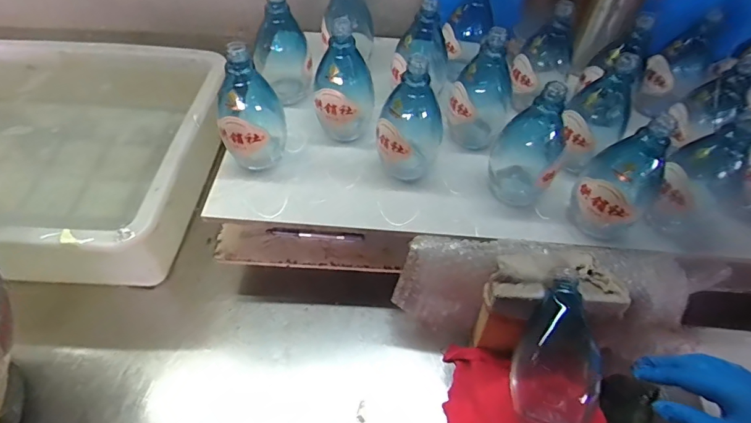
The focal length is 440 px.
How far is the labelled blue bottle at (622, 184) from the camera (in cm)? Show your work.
Endpoints: (675, 121), (577, 228)
Actual size ≈ 14.8 cm
Size in the image = √((675 − 577)² + (228 − 121)²) = 145 px
Depth = focal length × actual size / size in the image = 440 × 14.8 / 145 = 44.9 cm
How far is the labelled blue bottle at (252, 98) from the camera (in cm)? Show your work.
Endpoints: (244, 43), (244, 168)
Actual size ≈ 13.6 cm
Size in the image = 168 − 43 = 125 px
Depth = focal length × actual size / size in the image = 440 × 13.6 / 125 = 47.9 cm
